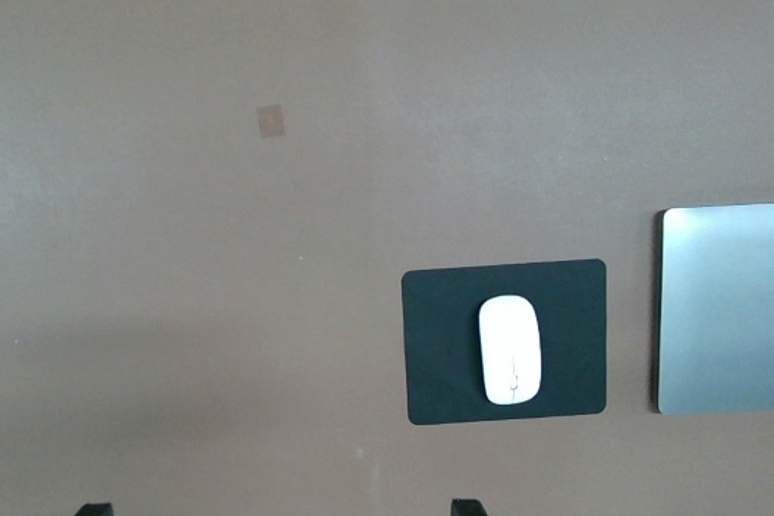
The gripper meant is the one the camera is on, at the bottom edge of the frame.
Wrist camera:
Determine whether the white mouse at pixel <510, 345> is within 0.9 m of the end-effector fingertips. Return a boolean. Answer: True
